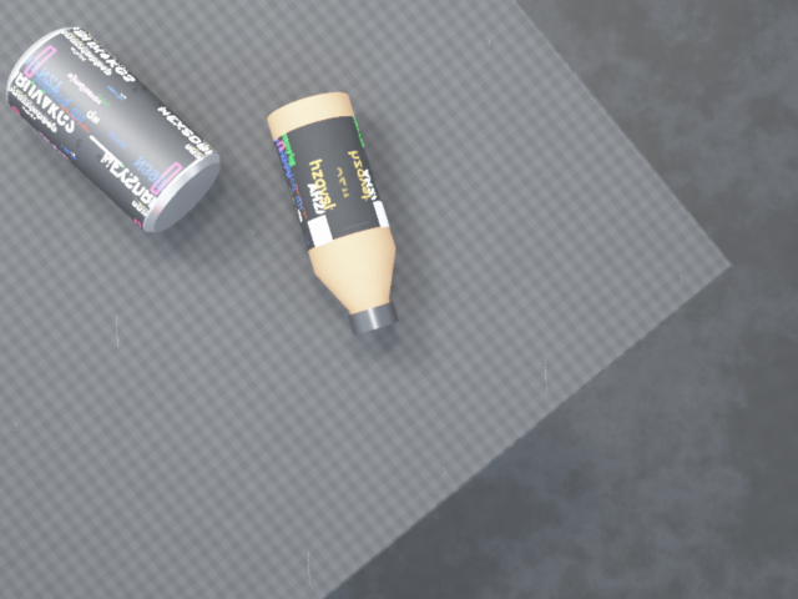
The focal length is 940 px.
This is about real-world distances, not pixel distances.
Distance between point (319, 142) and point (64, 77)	154 millimeters
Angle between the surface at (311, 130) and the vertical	87 deg
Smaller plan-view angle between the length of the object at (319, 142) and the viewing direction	22 deg
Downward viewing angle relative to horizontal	90 deg
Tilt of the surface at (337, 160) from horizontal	18 deg
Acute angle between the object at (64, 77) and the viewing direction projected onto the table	52 deg
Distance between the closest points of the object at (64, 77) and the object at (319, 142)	35 millimeters
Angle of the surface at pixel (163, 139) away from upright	57 deg
